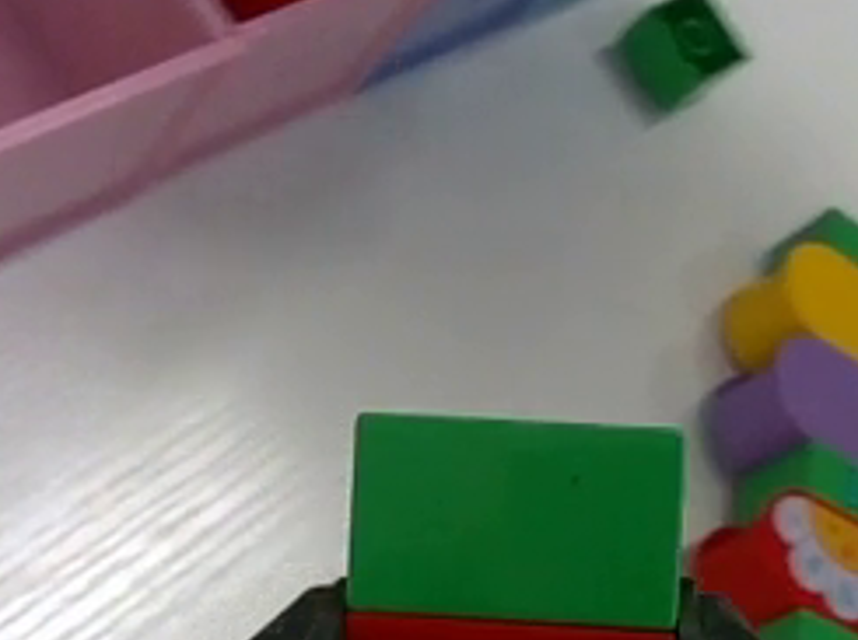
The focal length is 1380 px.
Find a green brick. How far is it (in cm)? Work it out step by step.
Location: (488, 519)
Edge pixels: (351, 511), (679, 529)
Size in pixels = sqrt((679 - 351)^2 + (529 - 511)^2) = 328 px
True size: about 3.2 cm
Distance from the camera = focal length * true size / size in pixels = 1380 * 3.2 / 328 = 13.5 cm
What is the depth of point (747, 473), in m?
0.432
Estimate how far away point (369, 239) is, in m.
0.393
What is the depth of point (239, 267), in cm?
36.8
